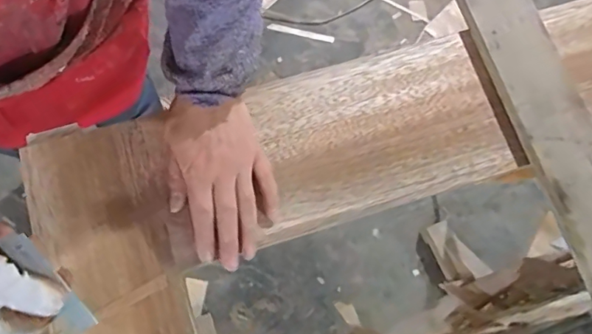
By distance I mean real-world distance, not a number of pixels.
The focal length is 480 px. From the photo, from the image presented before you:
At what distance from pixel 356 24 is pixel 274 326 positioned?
33.39 inches

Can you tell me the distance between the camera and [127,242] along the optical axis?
17.34 inches

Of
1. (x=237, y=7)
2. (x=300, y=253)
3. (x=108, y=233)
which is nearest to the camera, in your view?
(x=237, y=7)

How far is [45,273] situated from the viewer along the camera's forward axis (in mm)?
361

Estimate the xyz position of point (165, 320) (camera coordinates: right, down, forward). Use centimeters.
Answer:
(-11.7, 13.5, 43.2)

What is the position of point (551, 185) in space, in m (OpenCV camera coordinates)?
(0.242, 0.015, 0.503)

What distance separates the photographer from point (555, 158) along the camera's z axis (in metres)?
0.50

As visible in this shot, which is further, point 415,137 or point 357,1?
point 357,1

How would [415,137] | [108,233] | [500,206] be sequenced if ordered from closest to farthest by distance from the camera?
1. [108,233]
2. [415,137]
3. [500,206]

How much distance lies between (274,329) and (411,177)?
32.96 inches

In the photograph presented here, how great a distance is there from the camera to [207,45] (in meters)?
0.39

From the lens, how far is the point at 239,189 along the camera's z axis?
0.43 m

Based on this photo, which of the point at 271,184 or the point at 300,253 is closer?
the point at 271,184

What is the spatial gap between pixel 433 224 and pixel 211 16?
1044mm

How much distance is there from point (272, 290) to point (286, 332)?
103 millimetres

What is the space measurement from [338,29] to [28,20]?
110.6cm

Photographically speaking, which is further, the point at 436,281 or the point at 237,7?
the point at 436,281

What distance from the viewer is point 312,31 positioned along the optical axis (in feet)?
4.63

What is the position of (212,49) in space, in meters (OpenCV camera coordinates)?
(-0.069, -0.097, 0.389)

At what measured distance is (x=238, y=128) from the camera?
44.0cm

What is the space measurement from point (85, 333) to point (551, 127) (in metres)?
0.49

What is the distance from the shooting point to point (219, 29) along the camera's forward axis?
1.271 ft

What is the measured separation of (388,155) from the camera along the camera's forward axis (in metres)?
0.50
